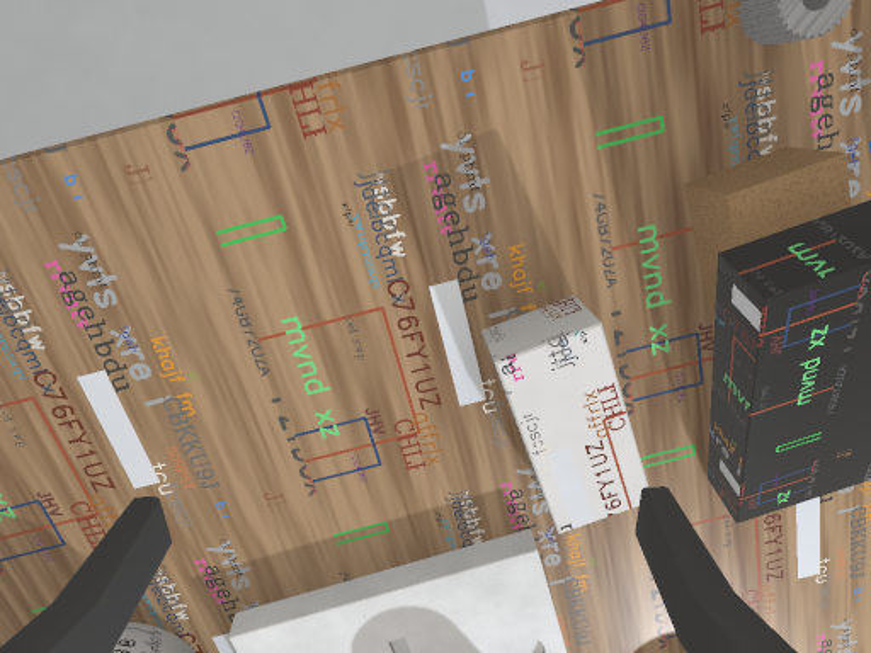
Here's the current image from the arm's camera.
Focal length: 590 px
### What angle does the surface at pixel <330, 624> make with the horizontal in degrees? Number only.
0

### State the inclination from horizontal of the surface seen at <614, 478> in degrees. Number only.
0

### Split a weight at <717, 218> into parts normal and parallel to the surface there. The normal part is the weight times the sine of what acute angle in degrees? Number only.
0

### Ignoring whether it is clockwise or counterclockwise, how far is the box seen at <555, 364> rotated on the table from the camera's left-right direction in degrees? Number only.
69

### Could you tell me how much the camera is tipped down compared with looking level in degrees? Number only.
69

